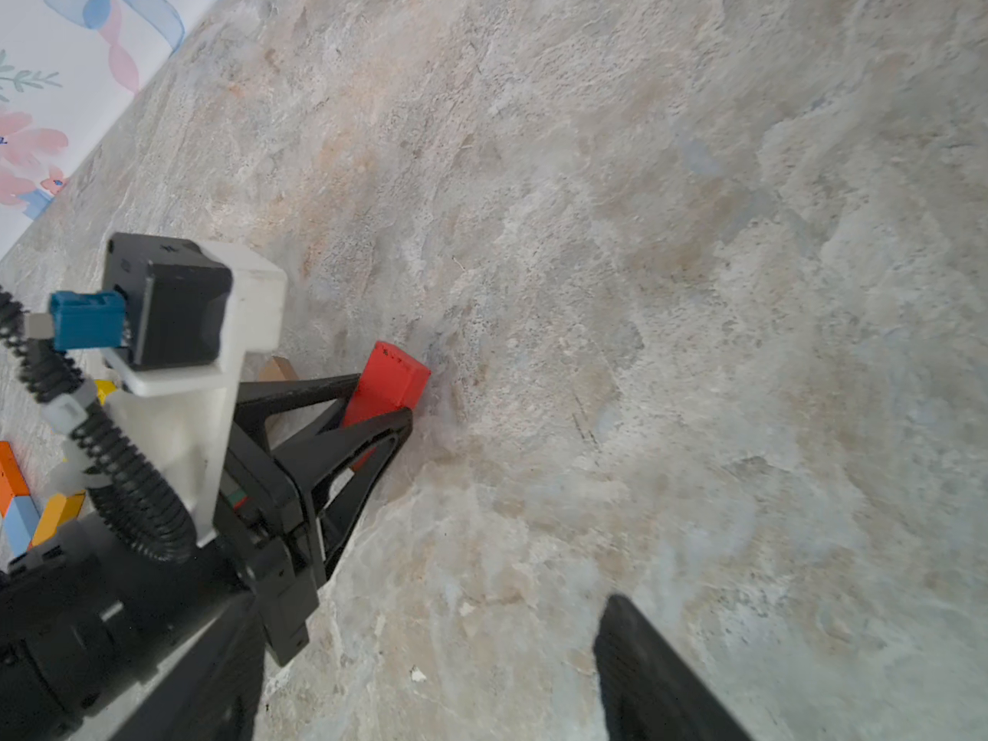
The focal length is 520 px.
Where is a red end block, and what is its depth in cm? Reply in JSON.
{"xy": [393, 379], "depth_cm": 25.9}
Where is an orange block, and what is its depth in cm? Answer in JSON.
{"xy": [0, 466], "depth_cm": 51.8}
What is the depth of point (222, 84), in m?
0.445
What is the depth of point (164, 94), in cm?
49.5
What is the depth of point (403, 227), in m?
0.313
